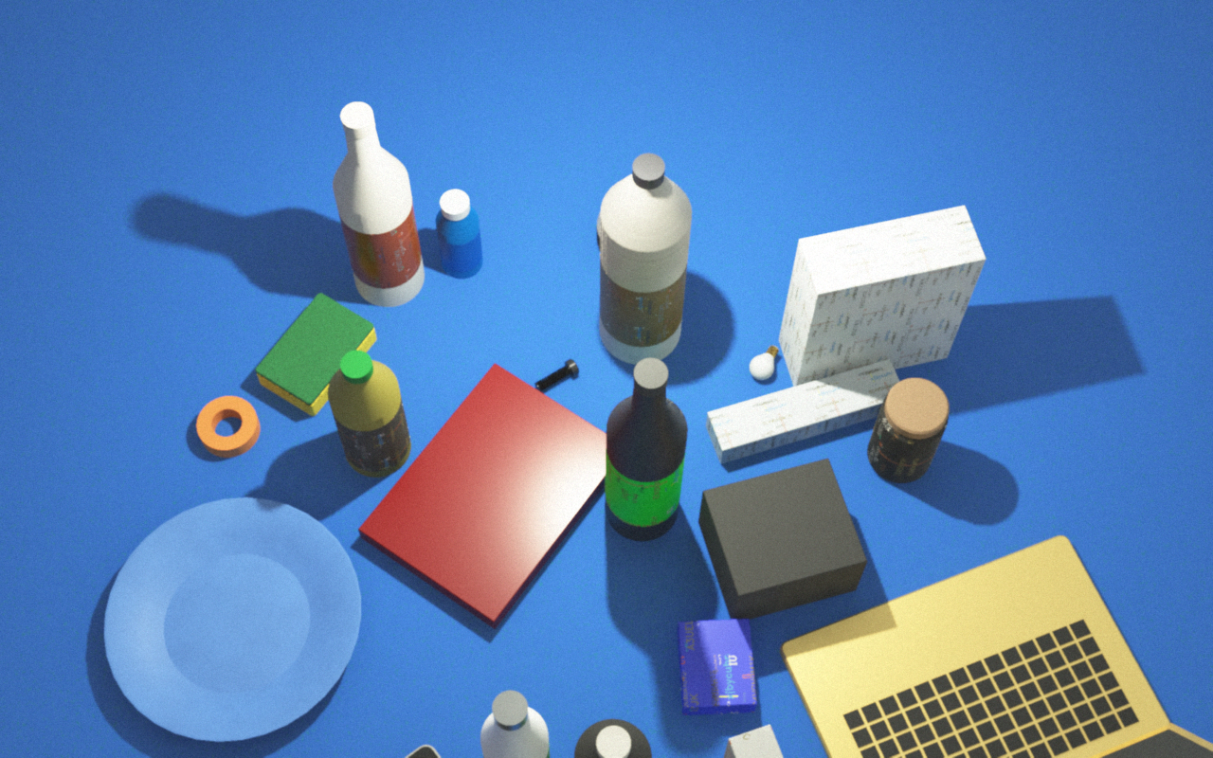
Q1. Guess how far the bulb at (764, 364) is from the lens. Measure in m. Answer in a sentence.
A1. From the lens, the bulb at (764, 364) is about 1.82 meters away.

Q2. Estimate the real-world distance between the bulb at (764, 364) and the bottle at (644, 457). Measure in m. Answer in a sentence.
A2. The actual distance between the bulb at (764, 364) and the bottle at (644, 457) is close to 0.28 meters.

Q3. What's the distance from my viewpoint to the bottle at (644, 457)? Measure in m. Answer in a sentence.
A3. Seen from the camera, the bottle at (644, 457) lies at a depth of 1.58 meters.

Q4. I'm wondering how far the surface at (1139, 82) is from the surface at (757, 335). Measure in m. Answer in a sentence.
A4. The distance of the surface at (757, 335) from the surface at (1139, 82) is about 0.57 meters.

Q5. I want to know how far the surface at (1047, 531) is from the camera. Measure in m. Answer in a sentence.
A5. From the lens, the surface at (1047, 531) is about 1.77 meters away.

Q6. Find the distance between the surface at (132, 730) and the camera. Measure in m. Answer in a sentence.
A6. As far as I can tell, the surface at (132, 730) is 1.66 meters from the camera.

